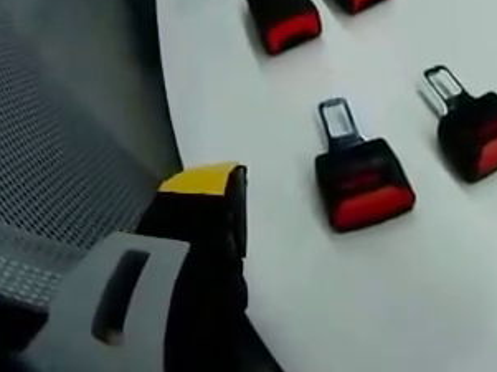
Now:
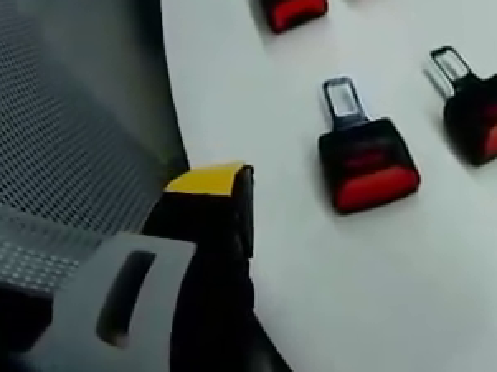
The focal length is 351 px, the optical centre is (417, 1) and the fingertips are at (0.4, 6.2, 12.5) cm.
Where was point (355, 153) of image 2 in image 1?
[350, 175]
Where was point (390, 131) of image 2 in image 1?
[385, 151]
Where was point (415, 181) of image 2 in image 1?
[410, 199]
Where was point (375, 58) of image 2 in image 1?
[369, 79]
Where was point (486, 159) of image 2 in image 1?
[479, 177]
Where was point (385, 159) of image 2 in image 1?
[380, 179]
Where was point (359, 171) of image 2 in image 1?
[354, 191]
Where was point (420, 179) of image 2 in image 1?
[415, 197]
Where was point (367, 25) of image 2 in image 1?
[361, 46]
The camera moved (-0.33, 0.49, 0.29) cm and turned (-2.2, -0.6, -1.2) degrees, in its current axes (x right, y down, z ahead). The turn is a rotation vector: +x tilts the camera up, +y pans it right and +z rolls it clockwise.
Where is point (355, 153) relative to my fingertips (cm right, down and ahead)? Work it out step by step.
Same point in image 1: (350, 175)
Lens distortion: too large to triangulate
Estimated depth: about 18.4 cm
Right of the camera: about -3.5 cm
Down from the camera: about 8.6 cm
Offset = (right, down, depth) - fingertips = (-3.5, 8.6, 18.4) - (0.4, 6.2, 12.5) = (-3.9, 2.4, 5.9) cm
Between the fingers? no
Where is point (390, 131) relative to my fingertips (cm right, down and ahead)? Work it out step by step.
Same point in image 1: (385, 151)
Lens distortion: too large to triangulate
Estimated depth: about 19.8 cm
Right of the camera: about -1.6 cm
Down from the camera: about 7.7 cm
Offset = (right, down, depth) - fingertips = (-1.6, 7.7, 19.8) - (0.4, 6.2, 12.5) = (-2.0, 1.5, 7.3) cm
Between the fingers? no
